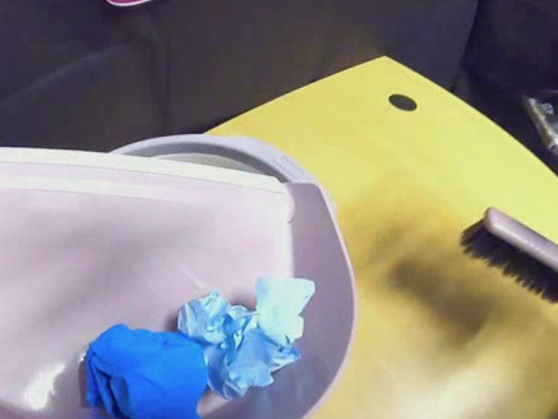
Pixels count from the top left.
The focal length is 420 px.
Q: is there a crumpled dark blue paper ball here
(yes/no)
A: Yes.
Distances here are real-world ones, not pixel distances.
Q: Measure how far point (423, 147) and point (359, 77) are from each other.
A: 164 millimeters.
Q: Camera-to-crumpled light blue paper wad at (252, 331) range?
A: 153 millimeters.
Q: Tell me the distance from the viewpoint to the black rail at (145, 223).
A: Not in the image.
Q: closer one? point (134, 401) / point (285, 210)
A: Point (134, 401).
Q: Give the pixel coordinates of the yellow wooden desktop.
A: (437, 351)
